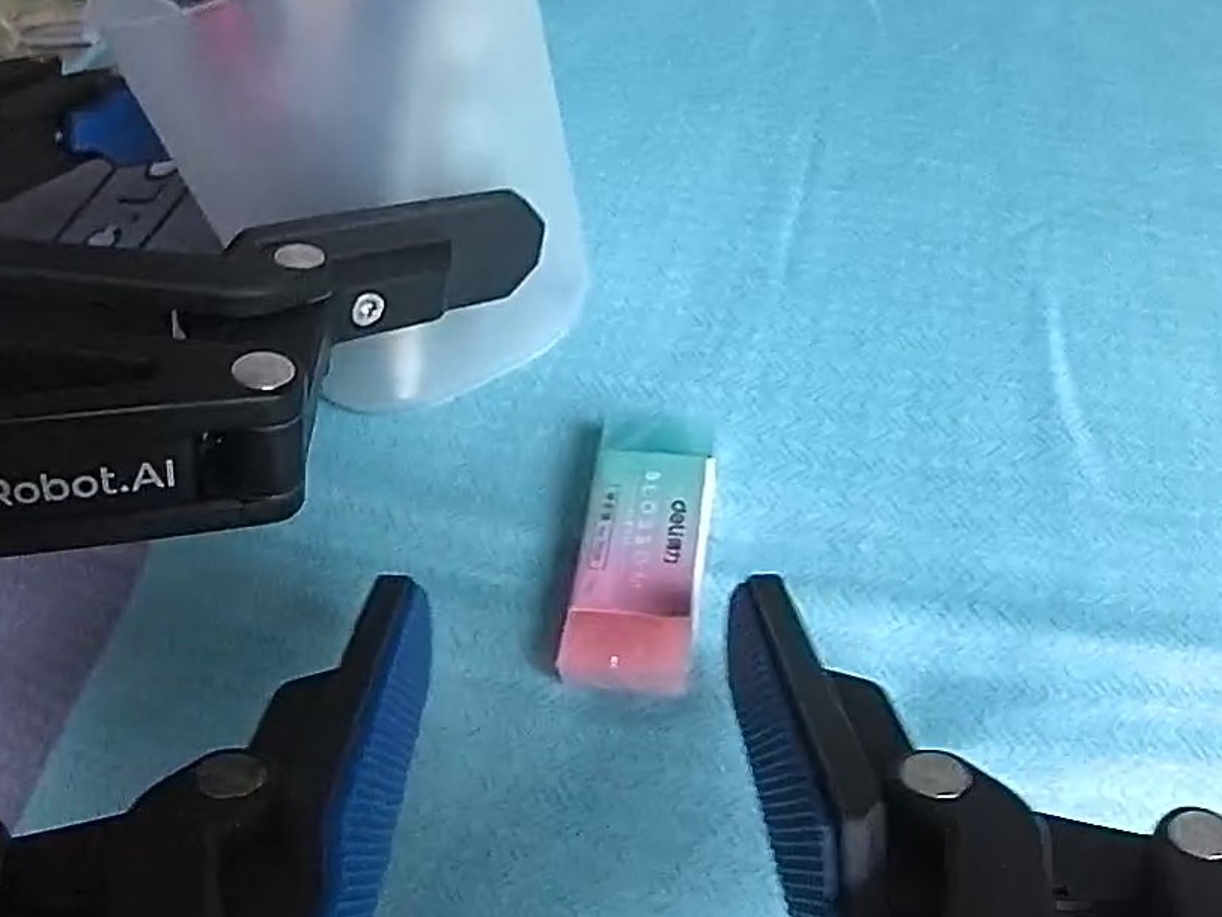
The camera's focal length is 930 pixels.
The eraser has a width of twenty millimetres.
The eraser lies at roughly one hundred forty-two millimetres from the camera.
